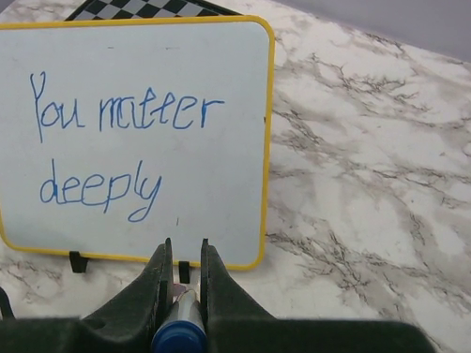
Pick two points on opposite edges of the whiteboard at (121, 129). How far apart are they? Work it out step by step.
True size ≈ 27.9 cm
Edges: (121, 20), (121, 259)
Size in the image = 259 - 20 = 239 px
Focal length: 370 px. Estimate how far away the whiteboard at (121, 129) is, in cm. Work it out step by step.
Depth = focal length * true size / size in the image = 370 * 27.9 / 239 = 43.2 cm
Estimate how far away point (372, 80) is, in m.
0.56
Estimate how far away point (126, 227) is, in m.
0.46
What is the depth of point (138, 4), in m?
0.69
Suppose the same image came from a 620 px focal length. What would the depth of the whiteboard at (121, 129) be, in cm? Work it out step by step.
Depth = focal length * true size / size in the image = 620 * 27.9 / 239 = 72.4 cm
